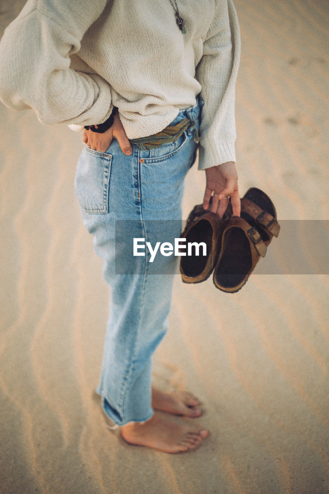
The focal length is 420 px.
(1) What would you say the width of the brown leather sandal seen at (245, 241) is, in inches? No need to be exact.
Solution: 4 inches
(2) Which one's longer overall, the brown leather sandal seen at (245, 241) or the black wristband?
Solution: the brown leather sandal
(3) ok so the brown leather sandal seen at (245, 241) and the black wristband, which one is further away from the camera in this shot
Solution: the brown leather sandal
